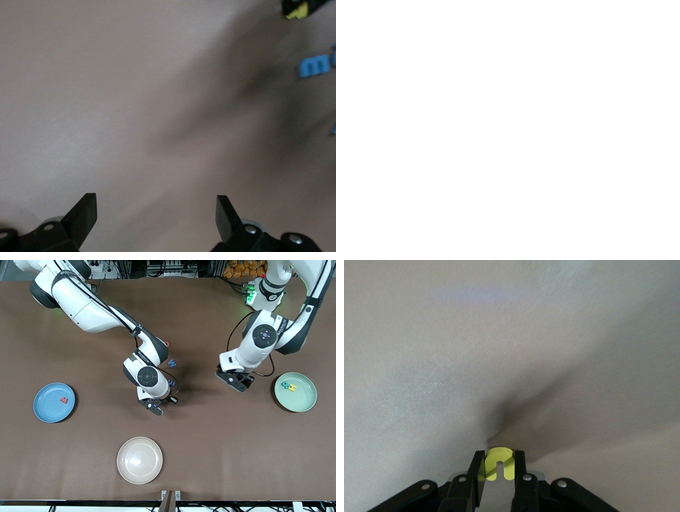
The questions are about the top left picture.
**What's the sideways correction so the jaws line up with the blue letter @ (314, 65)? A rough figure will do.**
21 centimeters to the right.

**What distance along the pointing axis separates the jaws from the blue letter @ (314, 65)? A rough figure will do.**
Approx. 13 centimeters.

